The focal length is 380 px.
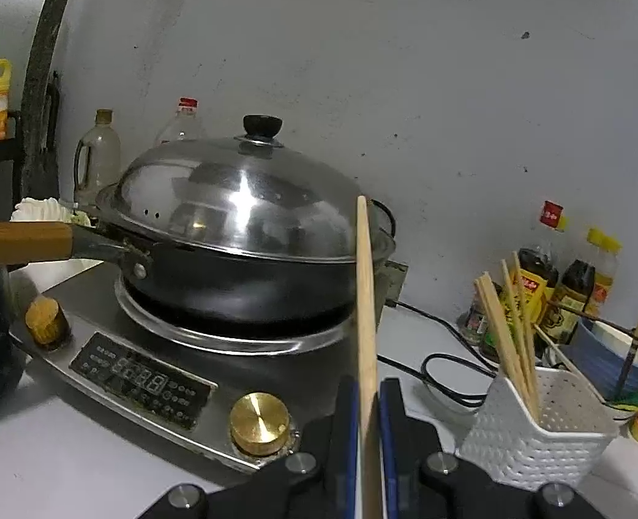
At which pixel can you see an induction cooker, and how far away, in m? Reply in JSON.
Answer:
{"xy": [149, 373], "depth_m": 0.265}

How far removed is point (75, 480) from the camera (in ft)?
0.71

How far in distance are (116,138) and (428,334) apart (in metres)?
0.69

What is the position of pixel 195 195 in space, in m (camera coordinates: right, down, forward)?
(-0.097, -0.051, 0.282)

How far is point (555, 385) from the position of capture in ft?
0.99

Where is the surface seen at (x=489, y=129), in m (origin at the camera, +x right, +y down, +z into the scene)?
(0.276, -0.223, 0.554)

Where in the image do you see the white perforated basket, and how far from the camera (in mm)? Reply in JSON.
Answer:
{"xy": [544, 434], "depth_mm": 209}

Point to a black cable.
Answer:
[442,370]

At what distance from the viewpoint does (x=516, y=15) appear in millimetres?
482

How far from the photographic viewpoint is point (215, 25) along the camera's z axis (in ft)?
1.96

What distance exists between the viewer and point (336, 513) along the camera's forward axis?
0.205 feet

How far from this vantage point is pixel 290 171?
12.93 inches

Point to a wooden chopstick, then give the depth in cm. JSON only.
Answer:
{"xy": [364, 296], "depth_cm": 15.8}

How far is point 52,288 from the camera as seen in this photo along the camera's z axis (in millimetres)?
329

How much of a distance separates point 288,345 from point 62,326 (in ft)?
0.69

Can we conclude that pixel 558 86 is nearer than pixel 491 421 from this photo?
No

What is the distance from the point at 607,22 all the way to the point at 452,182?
1.515 ft

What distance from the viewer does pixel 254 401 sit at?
0.757 ft

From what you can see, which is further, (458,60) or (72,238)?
(458,60)

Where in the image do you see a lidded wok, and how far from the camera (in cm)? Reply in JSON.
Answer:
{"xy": [240, 235], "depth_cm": 27.8}

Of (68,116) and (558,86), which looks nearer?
(558,86)

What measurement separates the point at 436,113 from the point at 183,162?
1.430 ft
